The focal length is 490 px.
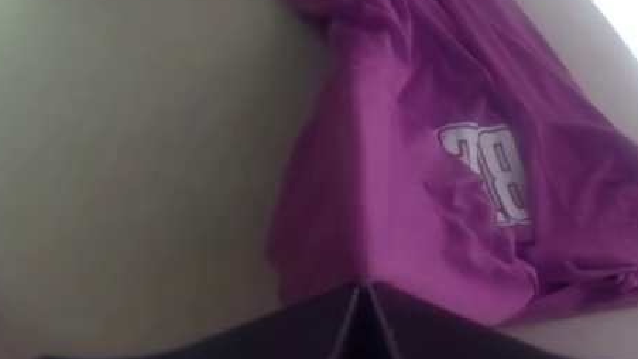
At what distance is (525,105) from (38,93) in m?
0.392

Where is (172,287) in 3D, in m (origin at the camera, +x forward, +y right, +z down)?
(0.279, -0.089, 0.065)

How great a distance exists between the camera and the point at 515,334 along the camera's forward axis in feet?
0.987

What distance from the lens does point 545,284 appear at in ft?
1.010

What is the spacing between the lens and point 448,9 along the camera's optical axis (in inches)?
16.44

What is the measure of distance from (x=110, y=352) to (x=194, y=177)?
12.6cm

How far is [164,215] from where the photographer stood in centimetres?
29.9

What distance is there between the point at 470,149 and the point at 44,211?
31.1 cm

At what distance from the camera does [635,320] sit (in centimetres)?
32.2

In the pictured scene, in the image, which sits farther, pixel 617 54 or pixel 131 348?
pixel 617 54

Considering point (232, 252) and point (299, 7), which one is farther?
point (299, 7)

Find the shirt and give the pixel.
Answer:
[394, 127]

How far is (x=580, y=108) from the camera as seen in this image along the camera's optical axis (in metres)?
0.393

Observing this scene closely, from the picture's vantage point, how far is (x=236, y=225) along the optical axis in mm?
305

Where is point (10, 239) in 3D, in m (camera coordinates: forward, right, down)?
(0.268, -0.202, 0.040)

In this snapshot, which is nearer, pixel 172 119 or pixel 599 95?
pixel 172 119

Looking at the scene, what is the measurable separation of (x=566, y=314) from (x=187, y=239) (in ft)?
0.891

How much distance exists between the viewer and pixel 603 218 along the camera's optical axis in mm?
334
